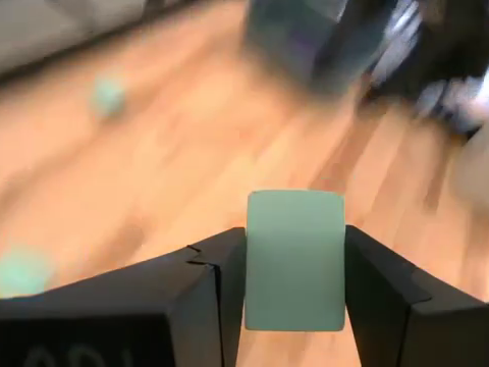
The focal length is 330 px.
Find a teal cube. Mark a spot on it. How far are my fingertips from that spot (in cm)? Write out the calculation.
Where the fingertips would meet: pixel (289, 244), depth ≈ 11.0 cm
Teal cube: pixel (294, 302), depth ≈ 9.7 cm
Ahead = object depth - fingertip depth = 9.7 - 11.0 = -1.3 cm
Right of the fingertips ≈ 0.0 cm
Down from the fingertips ≈ 1.5 cm
Distance = √(ahead² + right² + down²) = √((-1.3)² + 0.0² + 1.5²) = 2.0 cm
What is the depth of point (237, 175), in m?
0.383
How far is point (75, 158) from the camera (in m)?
0.329
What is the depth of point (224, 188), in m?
0.368
